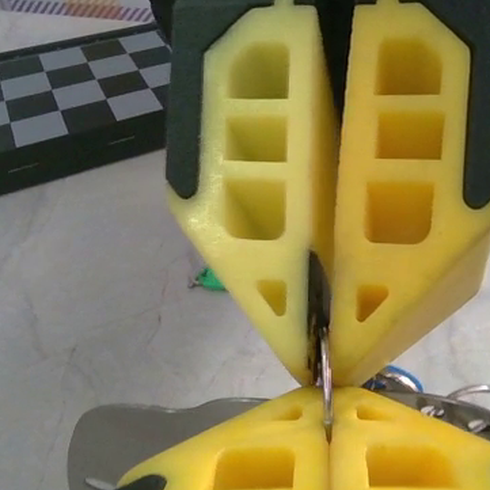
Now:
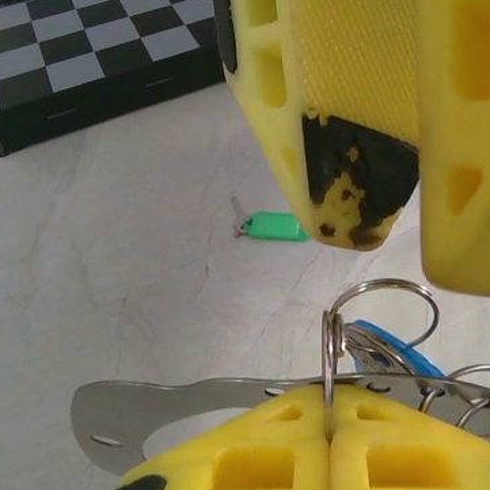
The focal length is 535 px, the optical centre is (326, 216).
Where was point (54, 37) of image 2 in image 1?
[22, 96]
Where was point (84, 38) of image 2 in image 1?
[51, 98]
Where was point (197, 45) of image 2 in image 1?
[161, 107]
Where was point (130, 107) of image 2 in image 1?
[93, 164]
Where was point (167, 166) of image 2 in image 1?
[125, 220]
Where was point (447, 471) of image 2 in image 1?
on the gripper
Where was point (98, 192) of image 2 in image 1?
[54, 244]
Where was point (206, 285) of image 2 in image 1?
[158, 335]
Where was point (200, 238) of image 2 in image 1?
[154, 289]
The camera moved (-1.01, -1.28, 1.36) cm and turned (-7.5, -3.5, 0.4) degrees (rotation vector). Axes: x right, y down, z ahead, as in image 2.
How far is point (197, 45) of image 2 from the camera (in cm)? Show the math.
Same point in image 1: (161, 107)
Lens distortion: small
Without the rotation = (161, 107) rotated by (7.5, 3.5, -0.4) degrees = (190, 35)
Parallax in y = 35 - 45 = -10 px
Pixels from centre = 35 - 216 = -181 px
Depth = (focal length * move down - pixels from centre * move ahead) / parallax = (535 * (-1.28) - (-181) * 1.36) / (-10) = (-684.8 - (-246.16)) / (-10) = -438.64 / (-10) = 43.9 cm
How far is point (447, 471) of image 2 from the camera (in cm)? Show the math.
Same point in image 1: it moves with the camera, so can't triangulate
Depth by eye: about 6.8 cm
